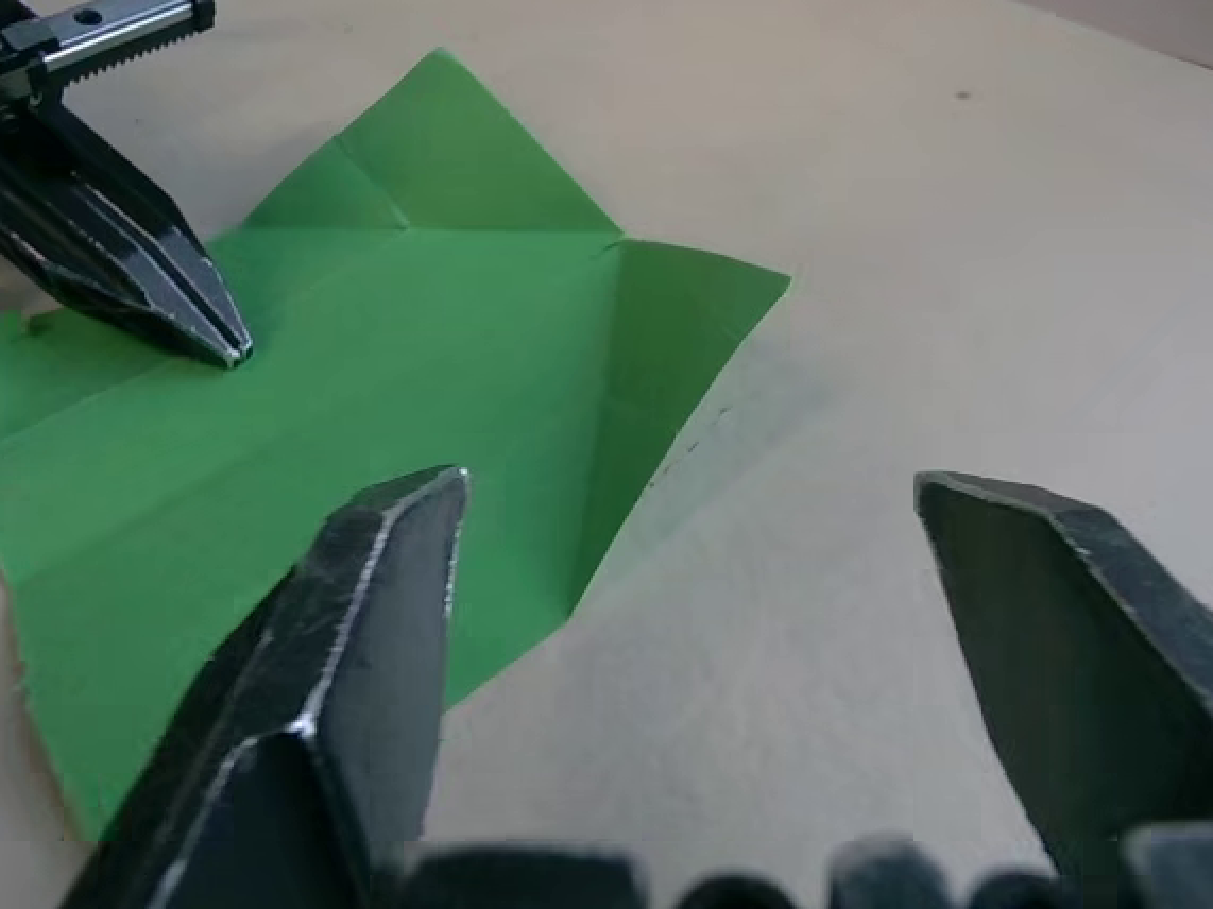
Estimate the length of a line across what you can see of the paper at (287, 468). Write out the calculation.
Physical size ≈ 15.0 cm
Edge pixels: (18, 625), (670, 247)
Size in the image = √((670 - 18)² + (625 - 247)²) = 754 px
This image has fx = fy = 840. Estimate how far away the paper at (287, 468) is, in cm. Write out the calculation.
Depth = focal length × physical size / size in the image = 840 × 15.0 / 754 = 16.7 cm
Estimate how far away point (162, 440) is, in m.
0.175
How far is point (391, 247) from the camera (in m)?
0.210
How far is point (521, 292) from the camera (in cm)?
19.6
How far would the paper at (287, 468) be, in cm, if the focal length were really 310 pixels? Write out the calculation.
Depth = focal length × physical size / size in the image = 310 × 15.0 / 754 = 6.2 cm
